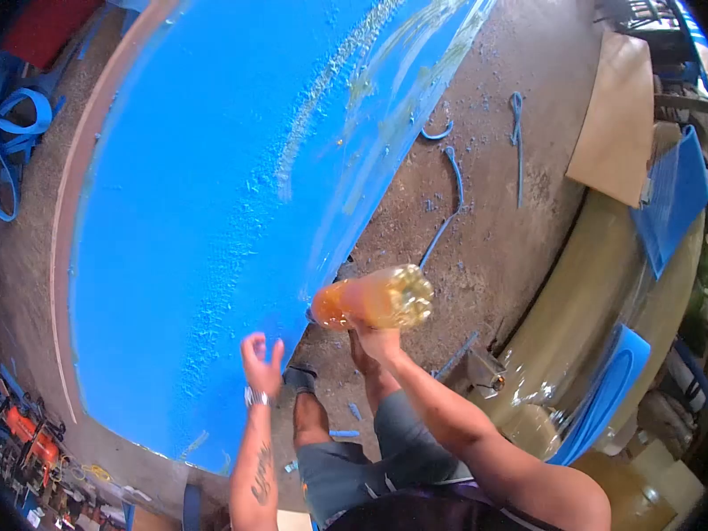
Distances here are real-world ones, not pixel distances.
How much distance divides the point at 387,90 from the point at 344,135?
13.2 cm

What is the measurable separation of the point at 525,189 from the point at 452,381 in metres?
1.03

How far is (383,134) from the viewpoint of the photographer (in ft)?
1.57

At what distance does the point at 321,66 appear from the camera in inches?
15.91

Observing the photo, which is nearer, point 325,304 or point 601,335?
point 325,304

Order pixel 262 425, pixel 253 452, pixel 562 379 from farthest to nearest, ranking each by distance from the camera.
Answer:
pixel 562 379 > pixel 262 425 > pixel 253 452

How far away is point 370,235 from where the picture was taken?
3.043ft

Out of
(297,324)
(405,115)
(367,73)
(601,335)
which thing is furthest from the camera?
(601,335)

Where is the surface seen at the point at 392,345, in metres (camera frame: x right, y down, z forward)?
(0.063, 0.129, 0.423)

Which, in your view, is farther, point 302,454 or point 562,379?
point 562,379

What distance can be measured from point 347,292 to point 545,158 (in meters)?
1.24

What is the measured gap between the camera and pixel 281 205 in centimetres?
48.1

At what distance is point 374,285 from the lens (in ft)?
1.14

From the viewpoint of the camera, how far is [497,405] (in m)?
1.16

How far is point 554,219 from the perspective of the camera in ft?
3.65

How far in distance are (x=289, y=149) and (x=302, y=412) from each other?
0.74m

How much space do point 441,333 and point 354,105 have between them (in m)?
1.01

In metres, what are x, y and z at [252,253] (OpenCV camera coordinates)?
(-0.194, -0.023, 0.495)

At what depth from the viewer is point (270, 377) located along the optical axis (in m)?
0.43

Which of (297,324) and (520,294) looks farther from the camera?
(520,294)

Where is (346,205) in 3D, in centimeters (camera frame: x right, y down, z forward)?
(-1.3, -11.4, 51.1)

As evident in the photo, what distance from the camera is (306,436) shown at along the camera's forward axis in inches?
25.35

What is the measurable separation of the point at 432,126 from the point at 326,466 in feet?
3.54
